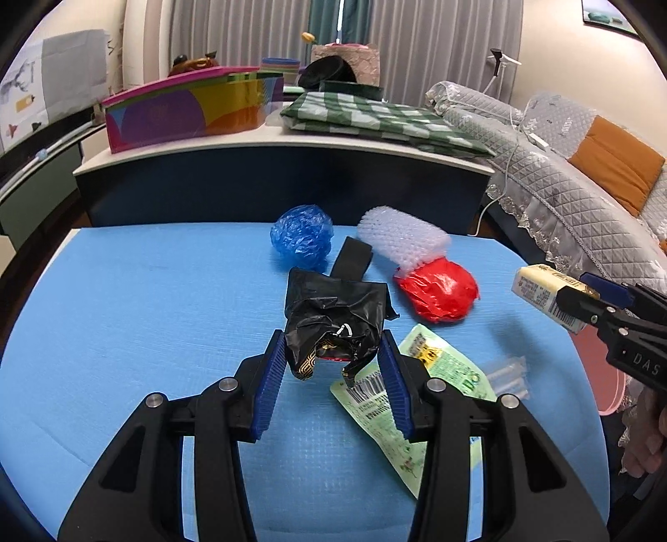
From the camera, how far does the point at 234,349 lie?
0.179m

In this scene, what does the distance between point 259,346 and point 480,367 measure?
0.598 ft

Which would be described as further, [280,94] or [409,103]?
[409,103]

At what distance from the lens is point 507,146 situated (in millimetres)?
762

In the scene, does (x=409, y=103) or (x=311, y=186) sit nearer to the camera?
(x=311, y=186)

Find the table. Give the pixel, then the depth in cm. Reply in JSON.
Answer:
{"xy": [146, 313], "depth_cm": 18.8}

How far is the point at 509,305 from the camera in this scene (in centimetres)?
23.4

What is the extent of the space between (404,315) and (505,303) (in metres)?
0.128

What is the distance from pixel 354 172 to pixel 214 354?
0.721 feet

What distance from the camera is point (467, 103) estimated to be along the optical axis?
120.5cm

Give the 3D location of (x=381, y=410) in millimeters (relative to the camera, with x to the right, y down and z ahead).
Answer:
(29, 85, 139)

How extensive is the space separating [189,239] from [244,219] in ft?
0.234

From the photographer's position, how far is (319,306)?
11.9 centimetres

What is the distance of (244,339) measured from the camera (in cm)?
18.6

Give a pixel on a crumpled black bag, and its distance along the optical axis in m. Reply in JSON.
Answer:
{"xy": [334, 317], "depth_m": 0.117}

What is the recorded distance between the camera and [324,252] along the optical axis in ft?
0.742

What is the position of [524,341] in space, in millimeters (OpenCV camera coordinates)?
(192, 70, 200)

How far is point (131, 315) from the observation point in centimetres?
18.3
